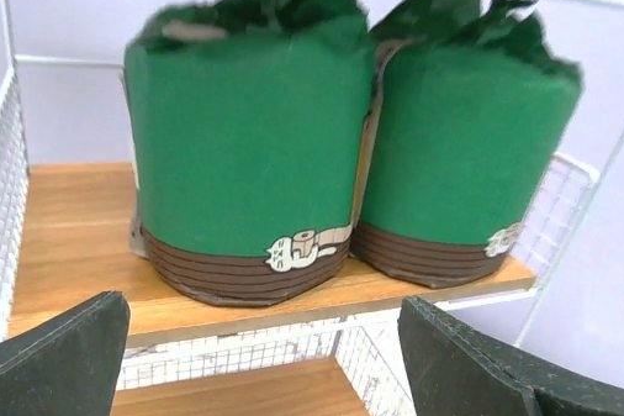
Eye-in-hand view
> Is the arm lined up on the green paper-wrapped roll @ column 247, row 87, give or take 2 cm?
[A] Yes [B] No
[B]
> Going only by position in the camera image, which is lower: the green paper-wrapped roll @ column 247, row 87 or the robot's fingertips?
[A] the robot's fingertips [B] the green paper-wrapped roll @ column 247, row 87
[A]
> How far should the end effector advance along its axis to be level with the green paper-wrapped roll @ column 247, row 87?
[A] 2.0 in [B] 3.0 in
[B]
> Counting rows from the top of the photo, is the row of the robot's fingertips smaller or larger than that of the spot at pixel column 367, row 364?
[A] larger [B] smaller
[B]
